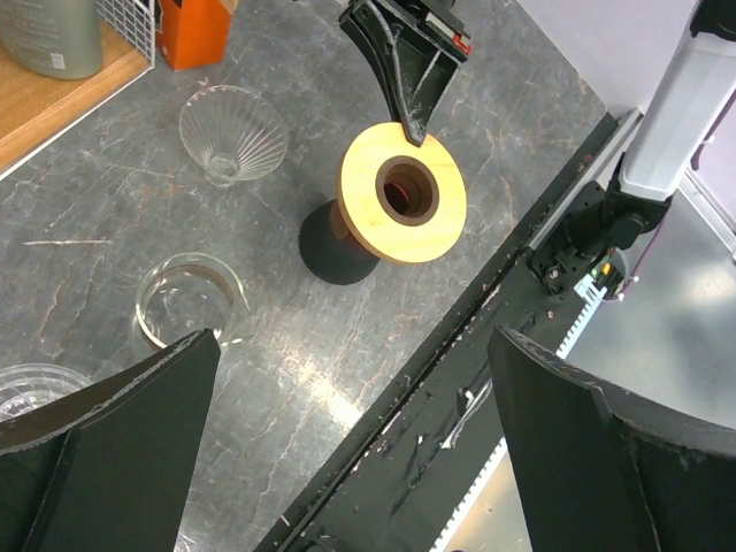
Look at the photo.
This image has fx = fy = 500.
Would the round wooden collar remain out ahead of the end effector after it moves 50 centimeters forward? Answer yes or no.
no

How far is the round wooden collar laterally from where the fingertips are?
Probably 4.2 centimeters right.

